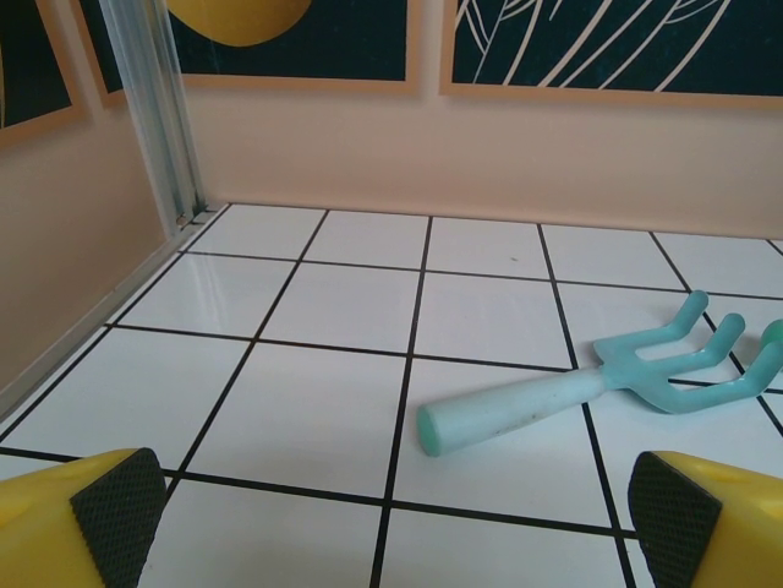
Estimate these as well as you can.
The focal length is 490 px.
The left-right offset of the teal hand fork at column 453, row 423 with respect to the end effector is 3 centimetres right.
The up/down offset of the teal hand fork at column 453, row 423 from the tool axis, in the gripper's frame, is 8 centimetres down.
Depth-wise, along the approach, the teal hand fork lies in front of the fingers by 11 centimetres.
